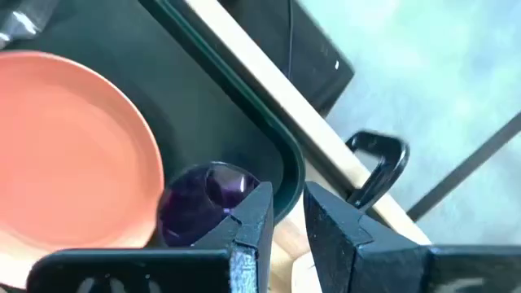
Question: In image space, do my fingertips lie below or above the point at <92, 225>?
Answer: above

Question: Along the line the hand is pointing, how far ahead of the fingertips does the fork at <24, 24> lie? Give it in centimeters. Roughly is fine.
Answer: 21 cm

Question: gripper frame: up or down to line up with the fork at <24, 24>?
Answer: up

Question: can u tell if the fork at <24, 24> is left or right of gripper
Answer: left

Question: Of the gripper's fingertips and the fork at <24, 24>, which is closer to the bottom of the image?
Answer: the gripper's fingertips

